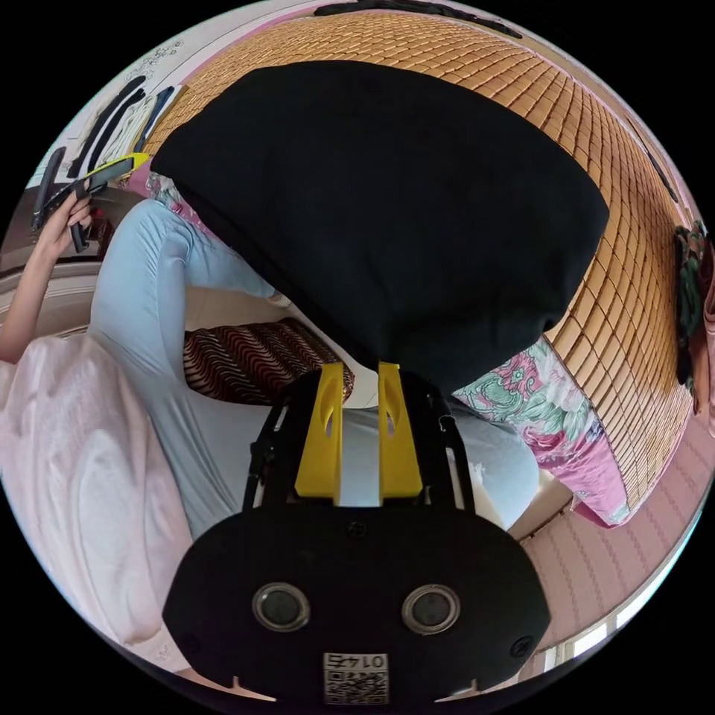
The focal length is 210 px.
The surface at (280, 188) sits 170 mm from the camera.
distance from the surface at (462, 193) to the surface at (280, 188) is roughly 185 mm
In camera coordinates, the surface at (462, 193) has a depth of 136 mm.
